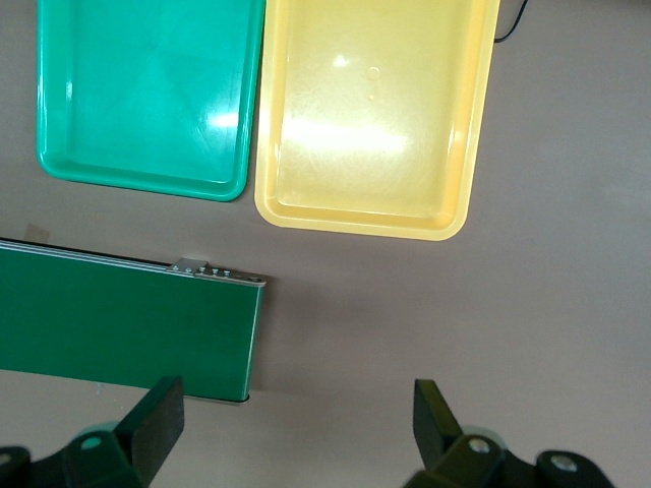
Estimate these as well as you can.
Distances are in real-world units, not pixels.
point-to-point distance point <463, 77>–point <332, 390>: 44.9 cm.
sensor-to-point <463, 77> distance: 48.2 cm.
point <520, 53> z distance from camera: 48.3 cm.
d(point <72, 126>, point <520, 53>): 56.3 cm.
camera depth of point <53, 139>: 47.4 cm.
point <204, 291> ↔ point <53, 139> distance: 26.5 cm.
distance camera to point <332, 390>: 55.7 cm.
